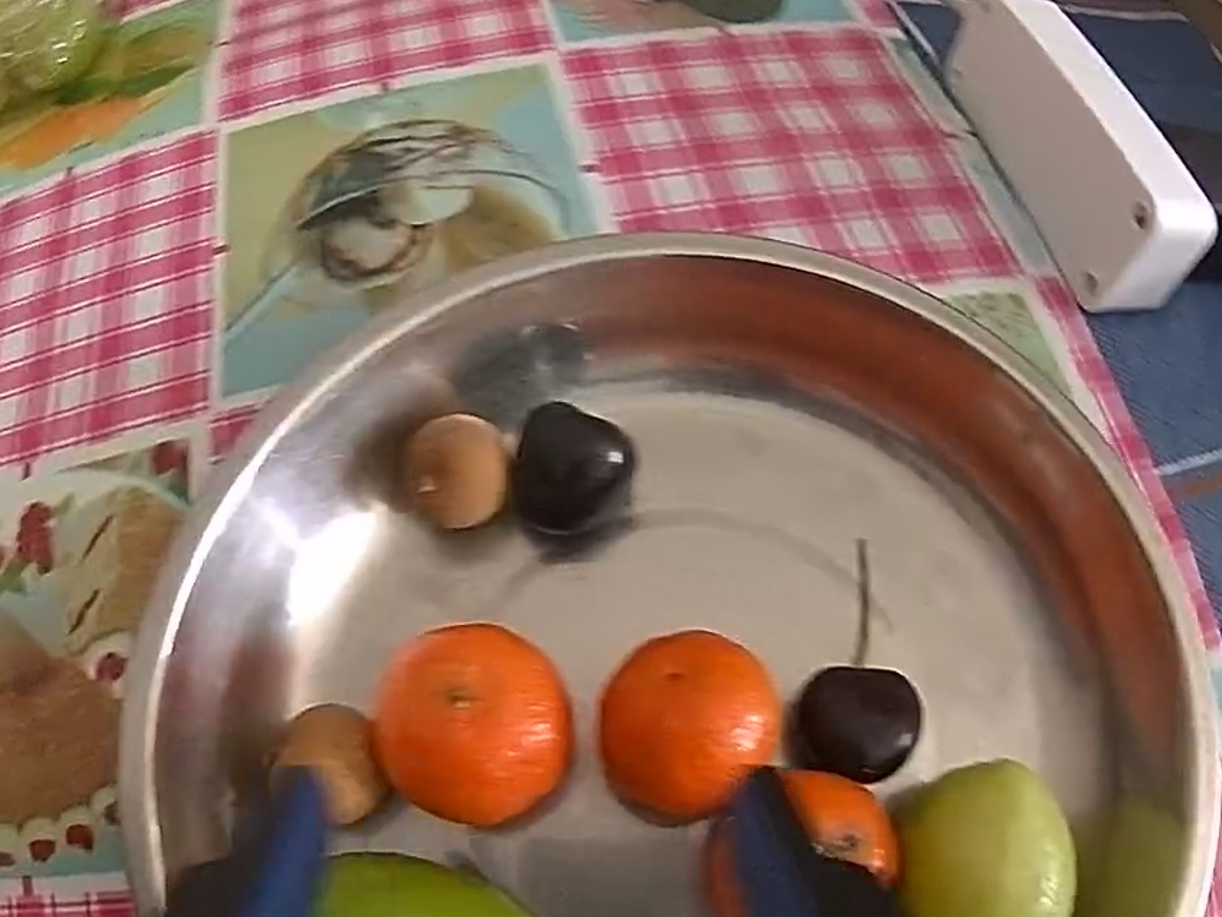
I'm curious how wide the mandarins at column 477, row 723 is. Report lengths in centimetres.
4.0 centimetres.
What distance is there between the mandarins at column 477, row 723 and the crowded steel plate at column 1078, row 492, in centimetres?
14.7 centimetres.
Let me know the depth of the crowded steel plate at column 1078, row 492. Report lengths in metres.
0.178 metres.
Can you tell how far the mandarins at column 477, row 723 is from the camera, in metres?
0.164 metres.
